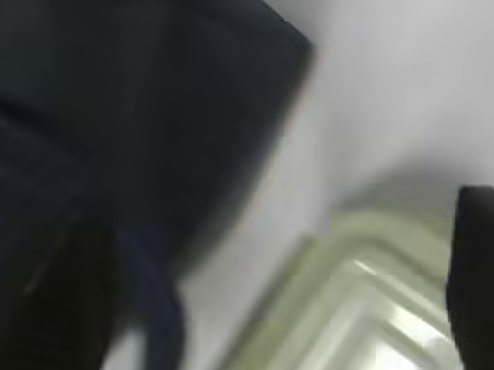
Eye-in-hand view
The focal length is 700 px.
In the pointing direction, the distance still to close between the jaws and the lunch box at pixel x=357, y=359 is 9.4 cm.
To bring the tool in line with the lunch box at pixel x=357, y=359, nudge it right.
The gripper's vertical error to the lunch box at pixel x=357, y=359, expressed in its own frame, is 12.4 cm down.
